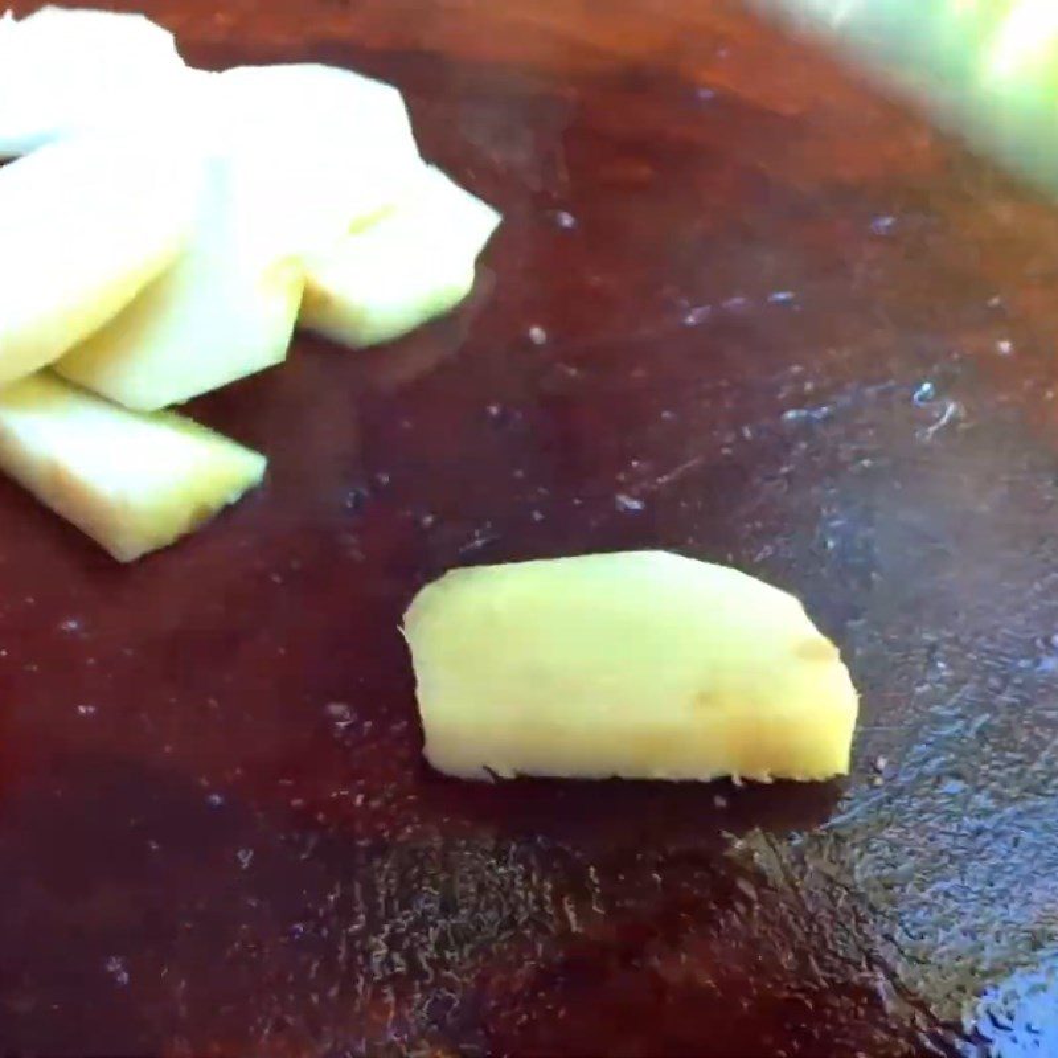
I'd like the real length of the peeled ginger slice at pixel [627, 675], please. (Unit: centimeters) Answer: It measures roughly 3.9cm.
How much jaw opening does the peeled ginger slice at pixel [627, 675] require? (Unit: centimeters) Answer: Probably around 2.0cm.
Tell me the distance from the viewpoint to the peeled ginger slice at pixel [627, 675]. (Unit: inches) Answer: 8.2in or so.
